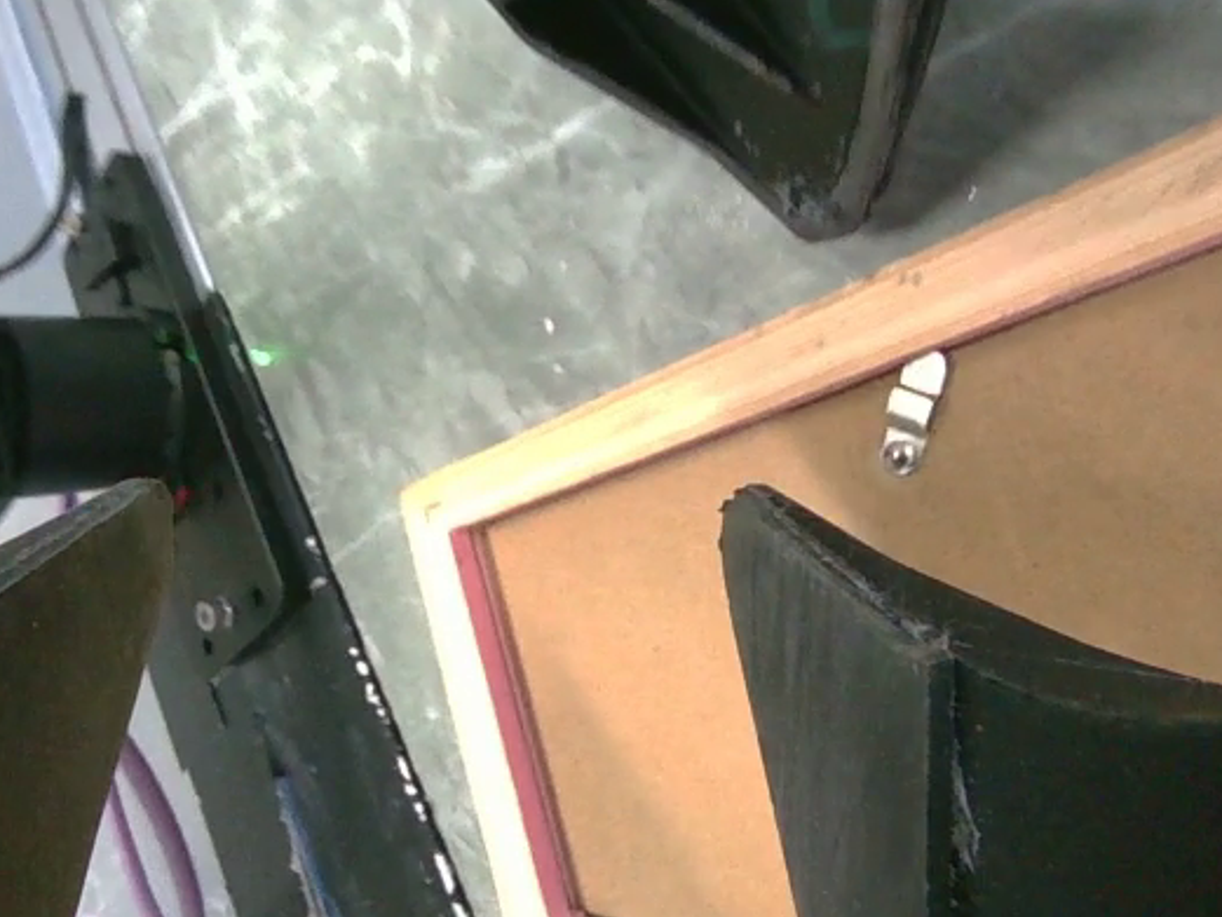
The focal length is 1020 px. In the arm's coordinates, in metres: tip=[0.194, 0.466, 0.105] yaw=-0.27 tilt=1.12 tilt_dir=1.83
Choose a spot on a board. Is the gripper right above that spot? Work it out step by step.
Board: at (1195, 439)
Going straight down, the gripper lands at: (776, 473)
Error right in the picture: about 0.076 m
Error up in the picture: about 0.010 m
Picture right, in the arm's axes = (cos(yaw), sin(yaw)) = (cos(-0.27), sin(-0.27)) = (0.964, -0.267)
Picture up, in the arm's axes = (-sin(yaw), cos(yaw)) = (0.267, 0.964)
Move = error right * picture right + error up * picture up = 0.076 * (0.964, -0.267) + 0.010 * (0.267, 0.964) = (0.076, -0.011) m
New position = tip + move = (0.194, 0.466) + (0.076, -0.011) = (0.270, 0.455) m
Length of the move = sqrt(0.076^2 + (-0.011)^2) = 0.077 m
Lined up (within 0.02 m)? 0.077 >= 0.02, so no
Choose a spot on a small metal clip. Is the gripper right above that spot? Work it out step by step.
Small metal clip: at (918, 388)
Going straight down, the gripper lands at: (776, 473)
Error right in the picture: about 0.035 m
Error up in the picture: about 0.018 m
Picture right, in the arm's axes = (cos(yaw), sin(yaw)) = (cos(-0.27), sin(-0.27)) = (0.964, -0.267)
Picture up, in the arm's axes = (-sin(yaw), cos(yaw)) = (0.267, 0.964)
Move = error right * picture right + error up * picture up = 0.035 * (0.964, -0.267) + 0.018 * (0.267, 0.964) = (0.039, 0.008) m
New position = tip + move = (0.194, 0.466) + (0.039, 0.008) = (0.233, 0.474) m
Length of the move = sqrt(0.039^2 + 0.008^2) = 0.040 m
Lined up (within 0.02 m)? 0.040 >= 0.02, so no
